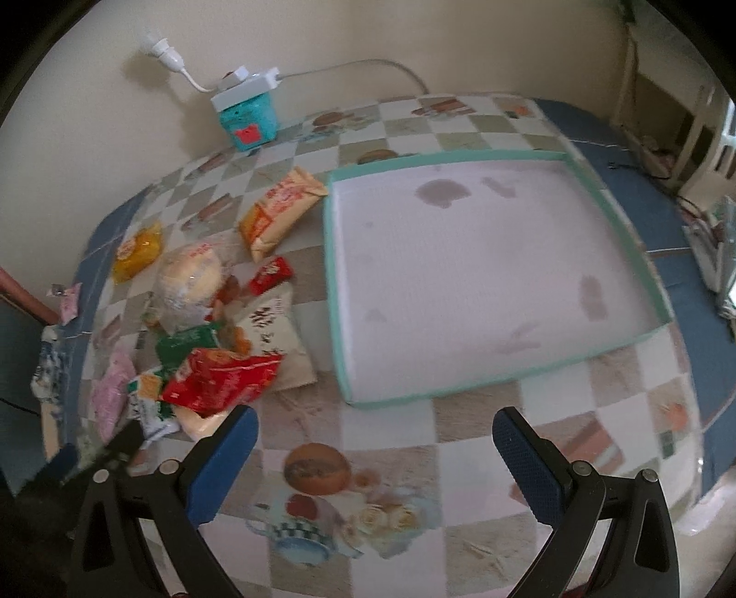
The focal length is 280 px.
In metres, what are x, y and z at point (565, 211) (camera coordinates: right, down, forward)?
(0.207, -0.122, 0.236)

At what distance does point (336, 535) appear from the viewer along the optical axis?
6.30 inches

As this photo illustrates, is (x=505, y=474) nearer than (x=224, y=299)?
Yes

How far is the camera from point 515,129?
1.011 feet

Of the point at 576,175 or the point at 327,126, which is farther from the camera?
the point at 327,126

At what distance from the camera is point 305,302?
241 mm

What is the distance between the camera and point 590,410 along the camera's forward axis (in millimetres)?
165

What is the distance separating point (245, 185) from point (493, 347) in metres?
0.372

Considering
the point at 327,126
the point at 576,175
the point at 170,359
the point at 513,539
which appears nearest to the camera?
the point at 513,539

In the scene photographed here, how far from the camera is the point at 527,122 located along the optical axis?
0.316 metres

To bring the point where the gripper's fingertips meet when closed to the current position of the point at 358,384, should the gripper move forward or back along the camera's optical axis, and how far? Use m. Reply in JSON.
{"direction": "forward", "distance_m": 0.075}

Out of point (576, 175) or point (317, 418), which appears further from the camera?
point (576, 175)

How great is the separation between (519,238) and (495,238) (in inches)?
0.96

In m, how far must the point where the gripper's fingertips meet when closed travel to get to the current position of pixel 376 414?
0.071

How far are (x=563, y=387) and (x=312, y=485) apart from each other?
0.202 meters

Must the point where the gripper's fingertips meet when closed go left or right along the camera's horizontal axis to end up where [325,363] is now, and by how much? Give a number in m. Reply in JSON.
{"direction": "left", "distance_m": 0.038}

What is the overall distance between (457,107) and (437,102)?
36 mm

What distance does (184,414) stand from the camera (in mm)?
175

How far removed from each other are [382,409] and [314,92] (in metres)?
0.510

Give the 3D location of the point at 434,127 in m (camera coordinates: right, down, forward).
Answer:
(0.087, -0.283, 0.327)

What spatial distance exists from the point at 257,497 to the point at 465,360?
0.193 m

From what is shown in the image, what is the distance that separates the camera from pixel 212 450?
72mm

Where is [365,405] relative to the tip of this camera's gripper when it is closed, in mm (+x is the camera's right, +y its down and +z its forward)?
(-7, 22, 68)

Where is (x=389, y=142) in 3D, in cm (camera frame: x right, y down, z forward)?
(2.2, -24.3, 32.2)

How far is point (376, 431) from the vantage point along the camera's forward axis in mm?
190

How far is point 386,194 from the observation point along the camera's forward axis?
275 mm

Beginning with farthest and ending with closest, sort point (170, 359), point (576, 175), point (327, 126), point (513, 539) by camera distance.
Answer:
point (327, 126)
point (576, 175)
point (170, 359)
point (513, 539)
